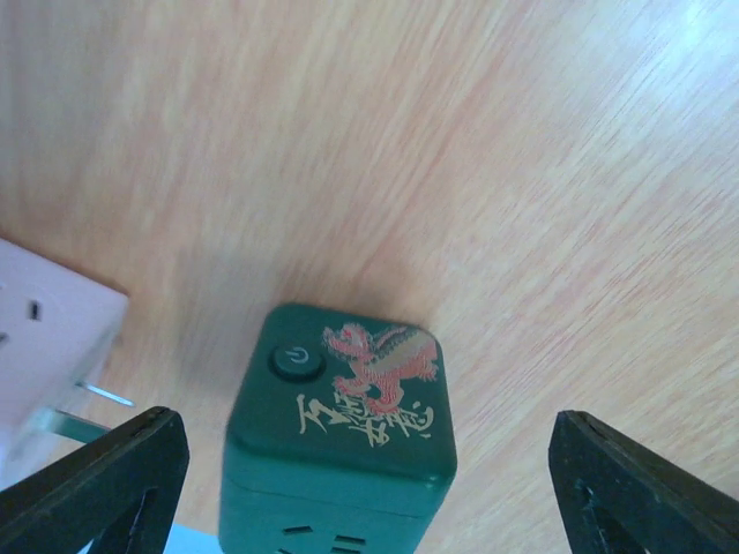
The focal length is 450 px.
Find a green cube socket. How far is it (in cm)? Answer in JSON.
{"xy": [341, 428], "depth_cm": 10.4}
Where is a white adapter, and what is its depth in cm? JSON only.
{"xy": [46, 347], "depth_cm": 12.2}
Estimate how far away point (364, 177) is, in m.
0.123
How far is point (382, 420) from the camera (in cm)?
10.9
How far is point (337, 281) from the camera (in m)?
0.142
